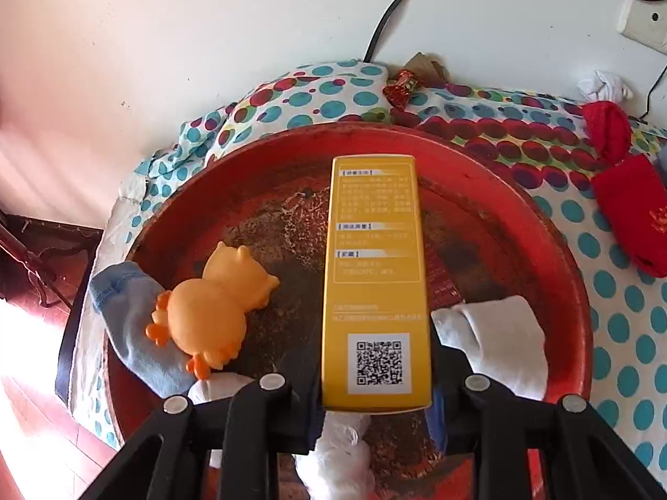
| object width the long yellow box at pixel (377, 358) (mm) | 29 |
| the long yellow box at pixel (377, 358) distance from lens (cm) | 8.2 |
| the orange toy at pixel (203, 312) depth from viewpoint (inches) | 6.3 |
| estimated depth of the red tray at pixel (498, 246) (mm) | 234 |
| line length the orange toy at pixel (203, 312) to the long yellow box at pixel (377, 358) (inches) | 4.8 |
